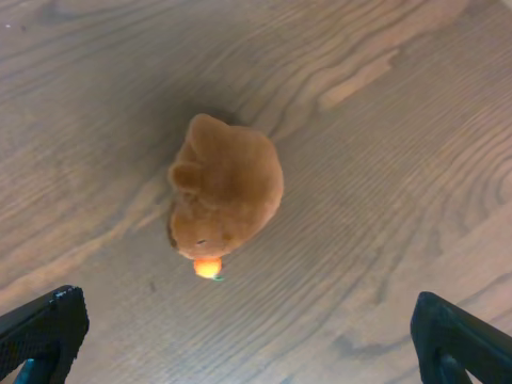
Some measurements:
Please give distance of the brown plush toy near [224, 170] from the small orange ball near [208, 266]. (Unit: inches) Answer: ~3.2 in
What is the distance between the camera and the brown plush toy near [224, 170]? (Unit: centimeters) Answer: ~26.1 cm
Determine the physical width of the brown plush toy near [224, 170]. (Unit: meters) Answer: ~0.091 m
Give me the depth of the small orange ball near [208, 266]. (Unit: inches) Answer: ~11.1 in
